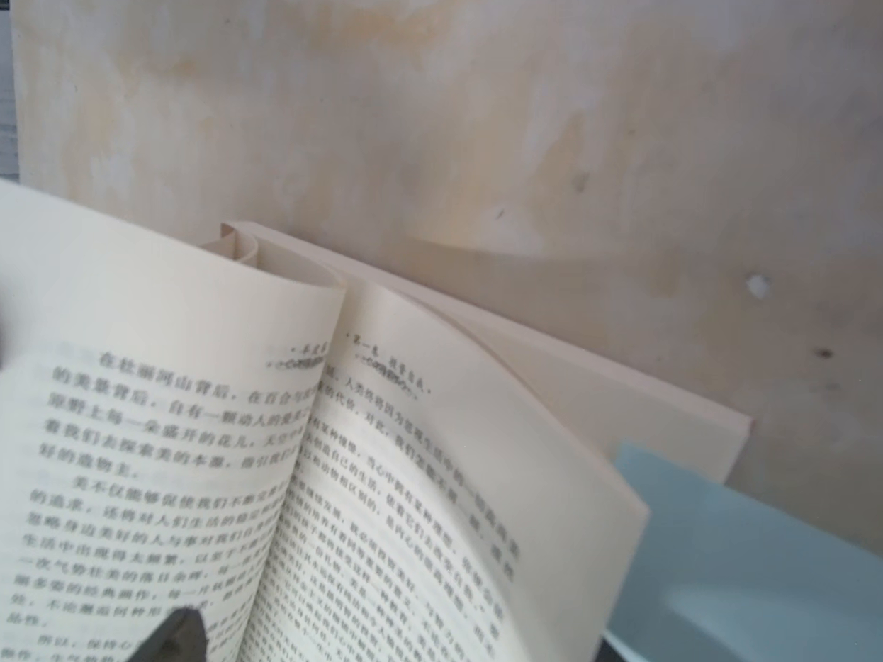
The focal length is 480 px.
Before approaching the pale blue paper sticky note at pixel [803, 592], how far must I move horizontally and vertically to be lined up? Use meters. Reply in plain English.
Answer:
Approximately 0.071 m to the right and 0.013 m up.
